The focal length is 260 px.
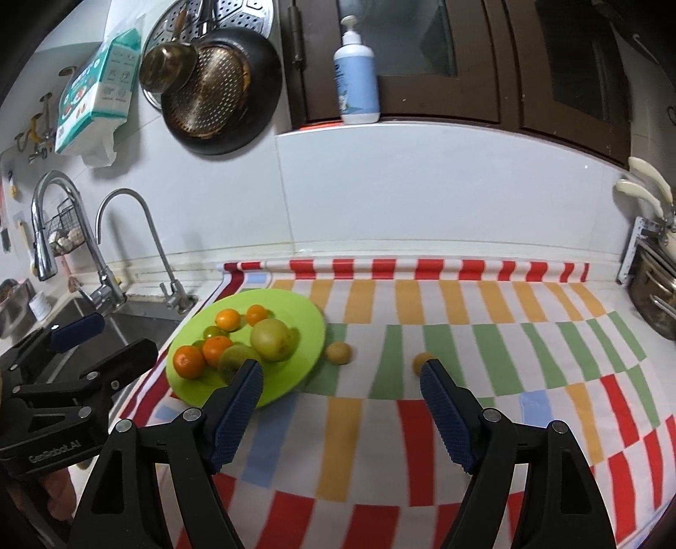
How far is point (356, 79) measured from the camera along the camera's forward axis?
281mm

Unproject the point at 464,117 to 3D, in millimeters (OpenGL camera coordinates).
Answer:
(209, 294, -332)

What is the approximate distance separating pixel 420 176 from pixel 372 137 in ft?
0.300

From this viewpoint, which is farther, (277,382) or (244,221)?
(244,221)

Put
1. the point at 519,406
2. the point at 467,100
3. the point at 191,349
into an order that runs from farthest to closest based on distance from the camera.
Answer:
the point at 467,100
the point at 191,349
the point at 519,406

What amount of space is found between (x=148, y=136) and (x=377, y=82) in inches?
17.55

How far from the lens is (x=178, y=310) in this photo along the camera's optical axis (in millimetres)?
437

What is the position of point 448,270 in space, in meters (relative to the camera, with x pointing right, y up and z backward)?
(0.176, 0.033, -0.402)

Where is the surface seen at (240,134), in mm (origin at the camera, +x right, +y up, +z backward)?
(-152, 235, -319)

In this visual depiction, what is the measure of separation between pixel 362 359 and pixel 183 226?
0.439 metres

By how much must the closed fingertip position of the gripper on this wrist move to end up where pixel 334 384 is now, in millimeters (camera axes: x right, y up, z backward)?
(-8, -65, -140)

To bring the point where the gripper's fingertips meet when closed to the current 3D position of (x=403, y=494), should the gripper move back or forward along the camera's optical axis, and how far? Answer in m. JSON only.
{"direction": "forward", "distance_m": 0.033}

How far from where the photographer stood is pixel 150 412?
233 millimetres

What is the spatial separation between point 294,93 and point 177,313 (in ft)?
1.516

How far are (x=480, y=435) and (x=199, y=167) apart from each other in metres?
0.508

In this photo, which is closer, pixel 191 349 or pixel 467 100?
pixel 191 349

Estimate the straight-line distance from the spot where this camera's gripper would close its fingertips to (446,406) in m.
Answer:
0.060

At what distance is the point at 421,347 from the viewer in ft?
0.987

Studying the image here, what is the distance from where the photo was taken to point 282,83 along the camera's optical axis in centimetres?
28.6

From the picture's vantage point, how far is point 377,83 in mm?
327

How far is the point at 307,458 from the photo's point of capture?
199 millimetres

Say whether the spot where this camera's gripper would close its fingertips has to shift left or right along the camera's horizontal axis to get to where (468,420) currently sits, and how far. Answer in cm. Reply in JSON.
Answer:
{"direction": "right", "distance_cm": 4.0}

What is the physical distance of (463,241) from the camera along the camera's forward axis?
0.394 meters

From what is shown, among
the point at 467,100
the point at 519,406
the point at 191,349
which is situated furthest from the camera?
the point at 467,100

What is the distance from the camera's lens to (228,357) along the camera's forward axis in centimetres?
24.8

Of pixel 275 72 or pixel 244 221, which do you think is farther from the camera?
pixel 244 221

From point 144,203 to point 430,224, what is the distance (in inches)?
18.67
